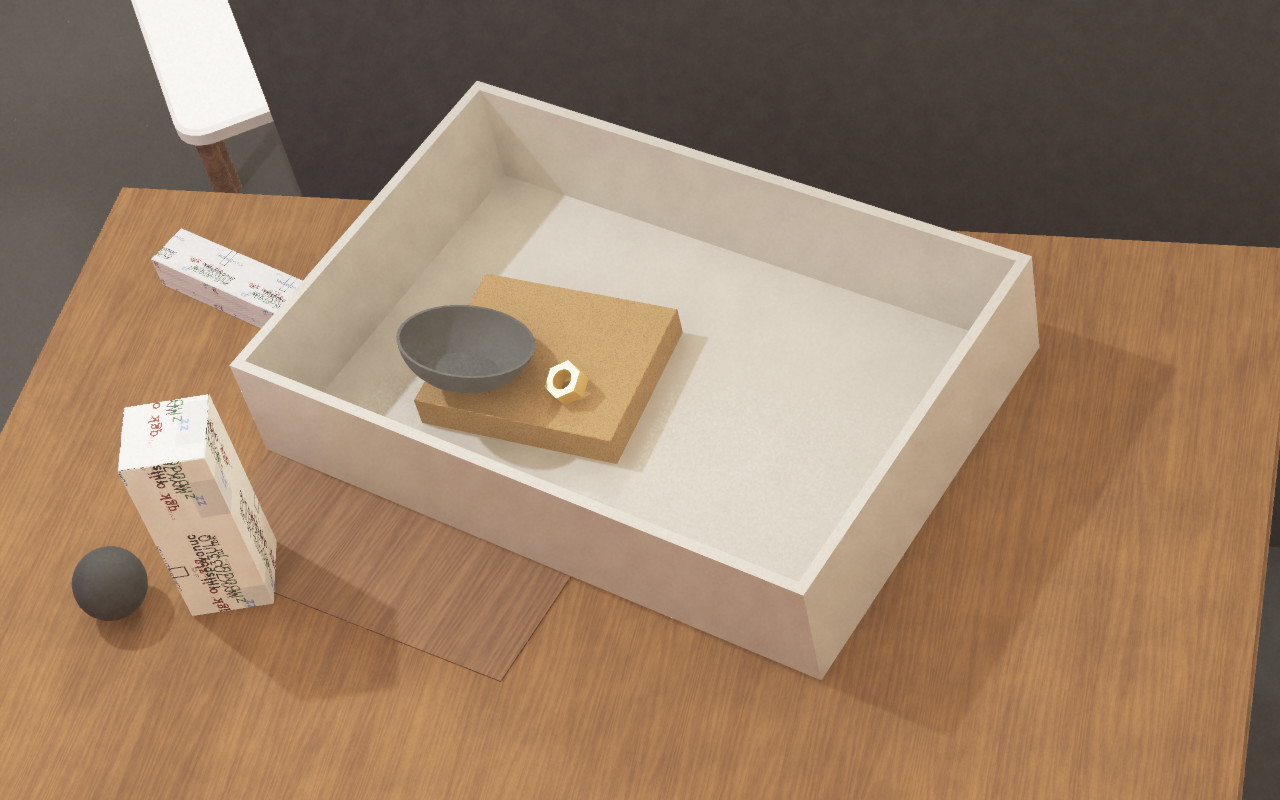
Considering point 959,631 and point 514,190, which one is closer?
point 959,631

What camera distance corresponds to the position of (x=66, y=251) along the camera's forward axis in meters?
3.99

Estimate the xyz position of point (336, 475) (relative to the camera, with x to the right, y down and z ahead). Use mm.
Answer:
(-279, 69, 2376)

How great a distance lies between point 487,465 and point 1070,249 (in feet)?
1.98

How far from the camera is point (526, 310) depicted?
2.42 metres

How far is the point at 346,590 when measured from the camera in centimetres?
229.2

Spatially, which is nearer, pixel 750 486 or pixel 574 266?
pixel 750 486

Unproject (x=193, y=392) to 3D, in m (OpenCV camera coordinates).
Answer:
(-0.429, -0.007, 2.485)

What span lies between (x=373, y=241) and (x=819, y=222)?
1.388 feet

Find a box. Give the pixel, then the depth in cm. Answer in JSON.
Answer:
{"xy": [198, 504], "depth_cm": 218.6}

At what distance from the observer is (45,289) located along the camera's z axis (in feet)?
12.92

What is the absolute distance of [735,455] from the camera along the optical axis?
231.2 centimetres

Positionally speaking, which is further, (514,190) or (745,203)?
(514,190)

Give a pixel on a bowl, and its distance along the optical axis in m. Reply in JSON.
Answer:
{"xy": [465, 347], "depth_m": 2.399}

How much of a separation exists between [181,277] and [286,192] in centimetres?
145.4

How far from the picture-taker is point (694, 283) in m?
2.46

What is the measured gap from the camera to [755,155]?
2919mm

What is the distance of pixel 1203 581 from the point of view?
2.14 meters

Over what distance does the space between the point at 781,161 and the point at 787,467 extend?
70.6cm
